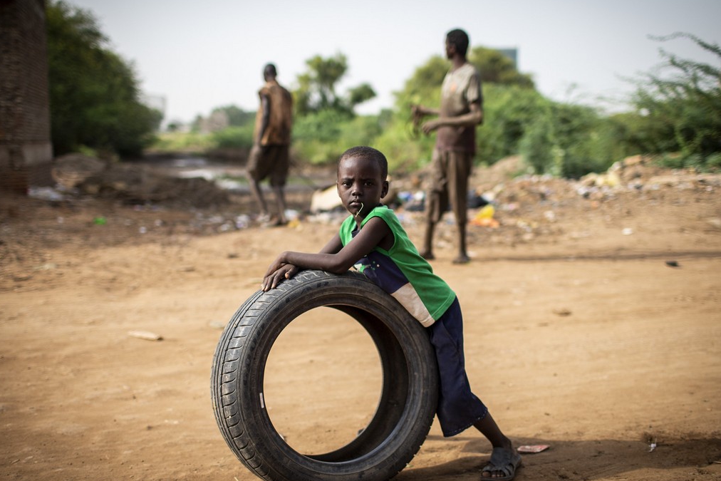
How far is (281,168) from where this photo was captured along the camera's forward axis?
32.5 feet

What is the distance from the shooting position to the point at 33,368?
3.96 m

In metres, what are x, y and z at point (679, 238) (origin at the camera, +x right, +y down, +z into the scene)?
(4.61, -0.03, 8.71)

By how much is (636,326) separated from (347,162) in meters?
3.47

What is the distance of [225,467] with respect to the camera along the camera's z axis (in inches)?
113

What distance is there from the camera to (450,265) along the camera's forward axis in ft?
23.7

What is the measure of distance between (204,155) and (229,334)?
123 ft

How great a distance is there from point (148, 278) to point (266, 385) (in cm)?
313

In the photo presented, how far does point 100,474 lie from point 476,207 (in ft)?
30.5

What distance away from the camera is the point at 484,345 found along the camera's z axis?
15.2 feet

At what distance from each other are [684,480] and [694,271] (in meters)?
4.78

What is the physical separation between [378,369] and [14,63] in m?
10.2

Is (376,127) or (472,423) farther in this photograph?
(376,127)

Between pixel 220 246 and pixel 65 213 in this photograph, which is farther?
pixel 65 213

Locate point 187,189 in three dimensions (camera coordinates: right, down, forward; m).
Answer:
(-4.12, -1.22, 14.38)

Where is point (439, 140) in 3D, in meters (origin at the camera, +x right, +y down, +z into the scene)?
(0.93, -1.16, 7.04)

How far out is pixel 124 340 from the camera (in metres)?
4.55

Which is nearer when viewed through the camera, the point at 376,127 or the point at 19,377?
the point at 19,377

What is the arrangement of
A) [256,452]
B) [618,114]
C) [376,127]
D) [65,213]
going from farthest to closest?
[376,127] > [618,114] > [65,213] > [256,452]

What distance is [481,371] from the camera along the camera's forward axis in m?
4.13

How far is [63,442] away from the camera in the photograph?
119 inches

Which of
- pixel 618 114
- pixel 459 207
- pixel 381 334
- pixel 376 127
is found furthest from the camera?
pixel 376 127

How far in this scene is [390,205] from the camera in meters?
11.2
